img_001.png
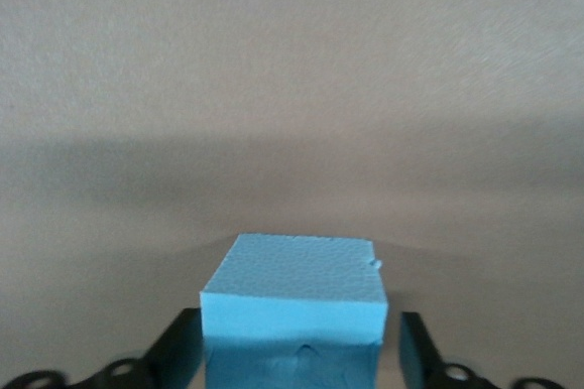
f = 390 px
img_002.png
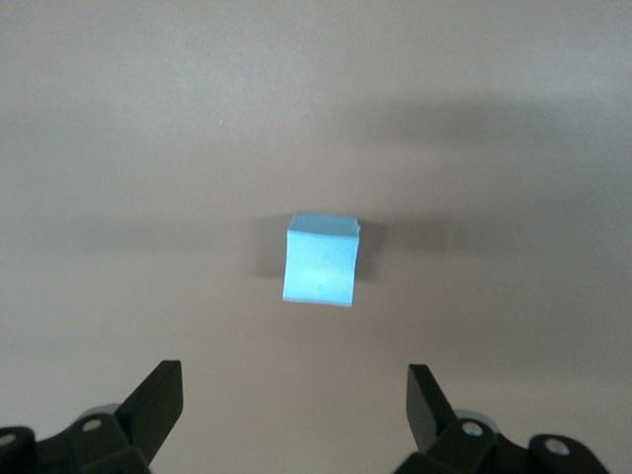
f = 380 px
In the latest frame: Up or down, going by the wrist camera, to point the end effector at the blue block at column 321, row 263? Up.
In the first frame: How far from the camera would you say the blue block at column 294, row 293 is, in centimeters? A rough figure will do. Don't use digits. Twelve centimetres.
